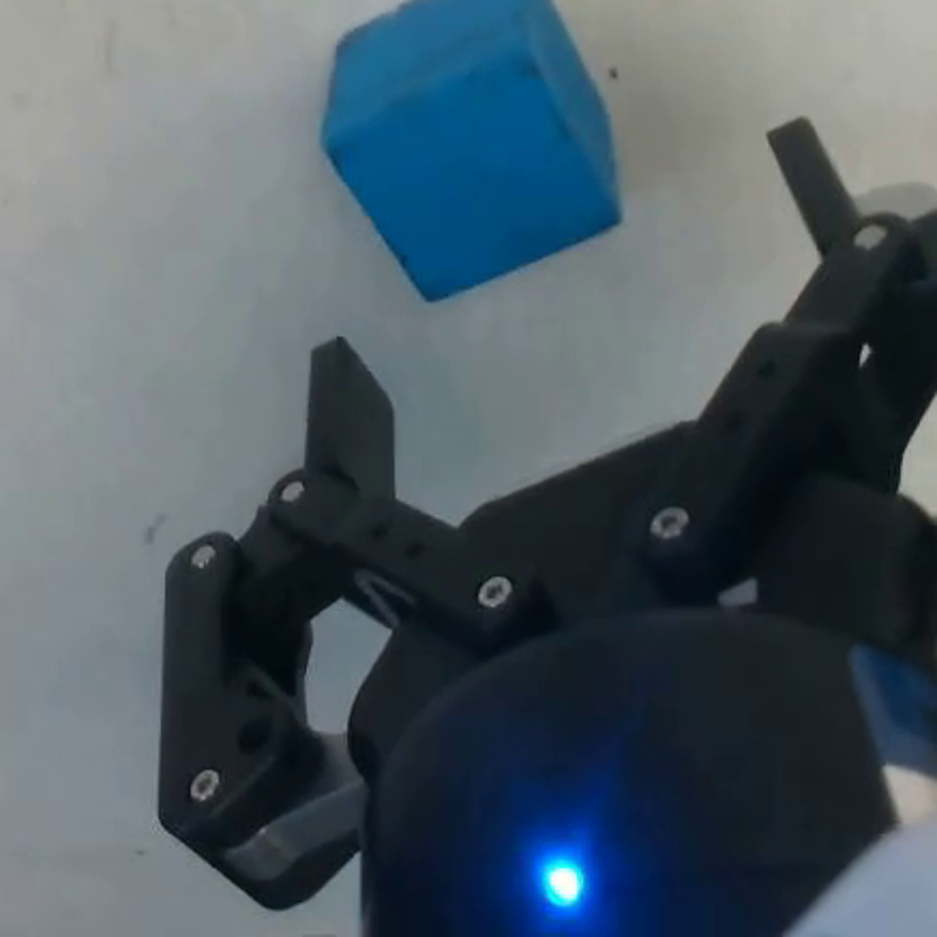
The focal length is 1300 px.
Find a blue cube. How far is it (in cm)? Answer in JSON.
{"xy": [464, 121], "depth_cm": 27.1}
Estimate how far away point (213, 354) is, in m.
0.383
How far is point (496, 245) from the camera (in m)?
0.291
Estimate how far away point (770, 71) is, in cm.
31.3
